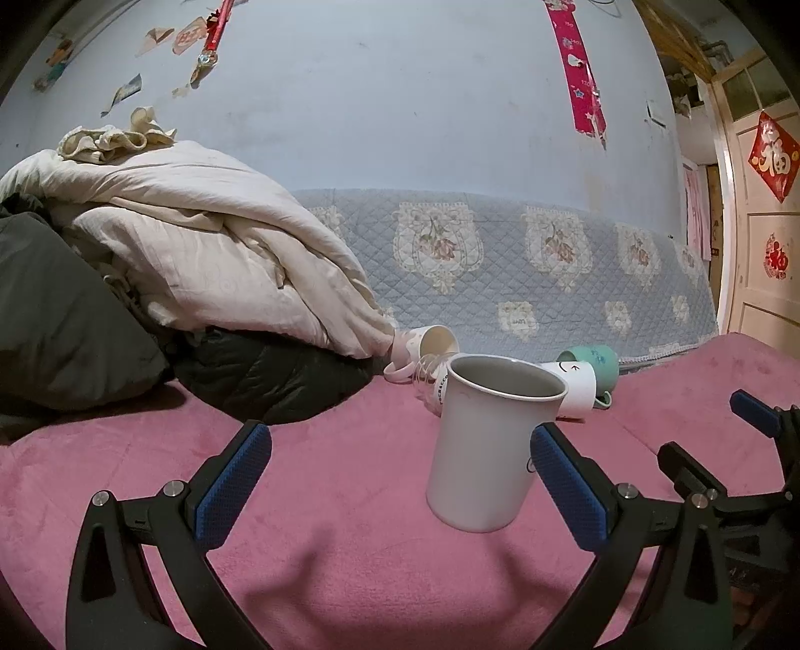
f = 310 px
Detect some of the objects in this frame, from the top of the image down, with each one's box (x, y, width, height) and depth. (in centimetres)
- beige blanket: [0, 128, 394, 230], 28.9 cm
- white mug: [384, 325, 75, 58], 45.2 cm
- black jacket: [172, 328, 202, 96], 30.7 cm
- green mug: [556, 345, 63, 64], 41.7 cm
- white cup: [426, 354, 141, 178], 16.5 cm
- white cup: [536, 362, 60, 56], 33.2 cm

